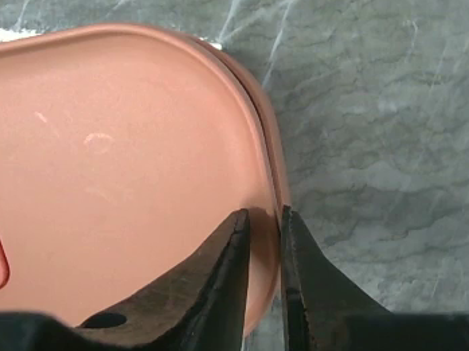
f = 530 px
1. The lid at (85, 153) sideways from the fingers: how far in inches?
2.0 to the left
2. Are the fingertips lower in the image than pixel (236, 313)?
no
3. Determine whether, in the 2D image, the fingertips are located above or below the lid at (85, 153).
below
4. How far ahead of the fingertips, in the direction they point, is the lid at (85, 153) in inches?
0.5
